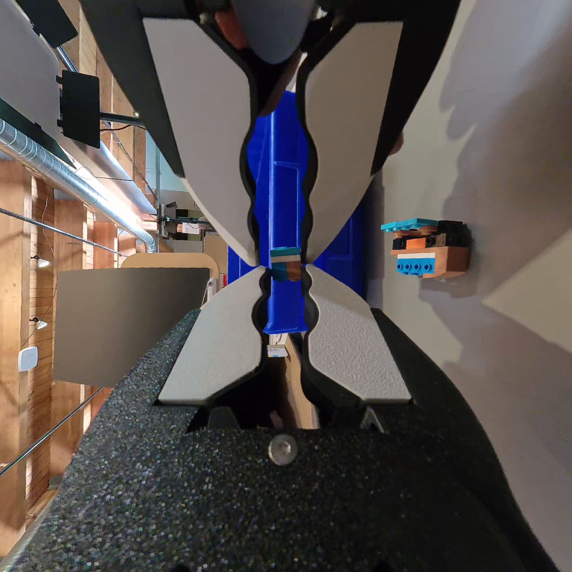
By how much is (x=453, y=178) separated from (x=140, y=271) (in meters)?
0.624

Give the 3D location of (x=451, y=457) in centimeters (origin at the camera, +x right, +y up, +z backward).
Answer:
(3.6, -3.7, -5.2)

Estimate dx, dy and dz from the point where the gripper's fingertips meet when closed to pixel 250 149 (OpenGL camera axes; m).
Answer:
(-0.041, 0.150, -0.137)

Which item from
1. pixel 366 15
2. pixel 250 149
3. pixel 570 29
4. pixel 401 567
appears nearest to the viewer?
pixel 401 567

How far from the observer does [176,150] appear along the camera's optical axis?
0.083 metres

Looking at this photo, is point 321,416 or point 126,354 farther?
point 126,354

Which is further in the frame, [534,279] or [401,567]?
[534,279]

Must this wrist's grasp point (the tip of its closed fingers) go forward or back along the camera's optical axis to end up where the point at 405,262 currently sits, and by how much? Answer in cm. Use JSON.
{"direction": "forward", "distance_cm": 2.4}

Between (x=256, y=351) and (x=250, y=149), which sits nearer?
(x=256, y=351)

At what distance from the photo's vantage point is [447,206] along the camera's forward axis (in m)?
0.158

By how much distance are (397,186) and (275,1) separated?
0.532 ft

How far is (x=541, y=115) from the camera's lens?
0.367 ft

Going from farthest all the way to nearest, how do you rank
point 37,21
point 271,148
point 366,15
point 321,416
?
point 37,21
point 321,416
point 271,148
point 366,15

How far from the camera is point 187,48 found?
6.5 cm

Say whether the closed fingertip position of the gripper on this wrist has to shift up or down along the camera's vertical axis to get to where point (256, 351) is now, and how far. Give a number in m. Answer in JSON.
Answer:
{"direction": "down", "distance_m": 0.030}

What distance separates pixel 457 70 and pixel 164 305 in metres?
0.608

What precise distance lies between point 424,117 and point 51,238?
17.017ft

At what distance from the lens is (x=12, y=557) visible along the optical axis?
86.29 inches

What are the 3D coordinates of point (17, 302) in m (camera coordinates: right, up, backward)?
(-2.980, -0.187, -2.666)

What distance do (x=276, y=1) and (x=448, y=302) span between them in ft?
0.550

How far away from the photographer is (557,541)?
106 mm

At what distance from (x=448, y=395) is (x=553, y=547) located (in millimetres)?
124

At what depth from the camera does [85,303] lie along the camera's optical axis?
605mm

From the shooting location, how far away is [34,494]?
134.33 inches

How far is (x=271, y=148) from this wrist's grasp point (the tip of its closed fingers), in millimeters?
121

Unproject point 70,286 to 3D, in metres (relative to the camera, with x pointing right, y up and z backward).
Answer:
(-0.558, -0.002, -0.620)

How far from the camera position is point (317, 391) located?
7.2cm
